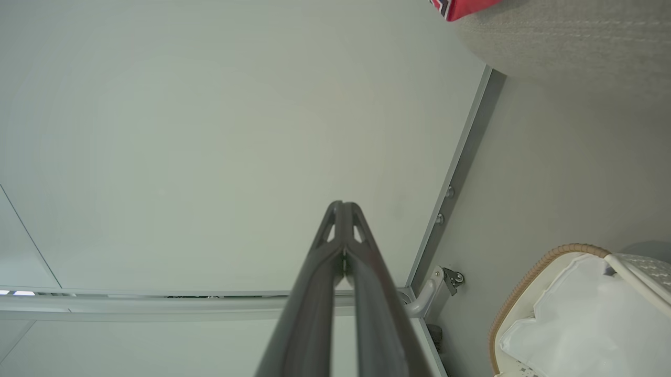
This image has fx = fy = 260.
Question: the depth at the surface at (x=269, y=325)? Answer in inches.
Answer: 29.3 in

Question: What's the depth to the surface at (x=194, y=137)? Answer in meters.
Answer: 0.598 m

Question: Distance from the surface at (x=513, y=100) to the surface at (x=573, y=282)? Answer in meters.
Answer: 0.430 m

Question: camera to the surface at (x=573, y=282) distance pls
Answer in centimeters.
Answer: 35.7 cm

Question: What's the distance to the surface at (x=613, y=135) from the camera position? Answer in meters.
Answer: 0.391 m

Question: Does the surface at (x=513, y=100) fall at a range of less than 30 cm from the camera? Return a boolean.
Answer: False

